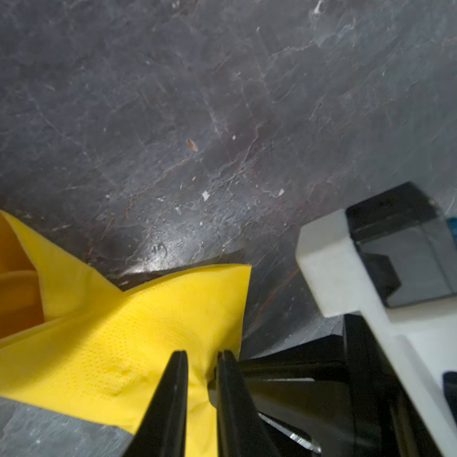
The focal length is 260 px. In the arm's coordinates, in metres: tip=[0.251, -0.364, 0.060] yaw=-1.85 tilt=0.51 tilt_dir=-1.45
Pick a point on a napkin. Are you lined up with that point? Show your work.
Napkin: pixel (83, 336)
Going straight down, the gripper lands at: (161, 307)
Offset right in the image ≈ -0.036 m
Offset up in the image ≈ 0.003 m
Image right, in the arm's axes = (cos(yaw), sin(yaw)) = (cos(-1.85), sin(-1.85)) = (-0.276, -0.961)
Image up, in the arm's axes = (-sin(yaw), cos(yaw)) = (0.961, -0.276)
Move = offset right × image right + offset up × image up = -0.036 × (-0.276, -0.961) + 0.003 × (0.961, -0.276) = (0.013, 0.034) m
Goal = tip + move = (0.251, -0.364) + (0.013, 0.034) = (0.264, -0.330) m
Distance to move = √(0.013² + 0.034²) = 0.036 m
Lined up (within 0.02 m)? 0.036 ≥ 0.02, so no
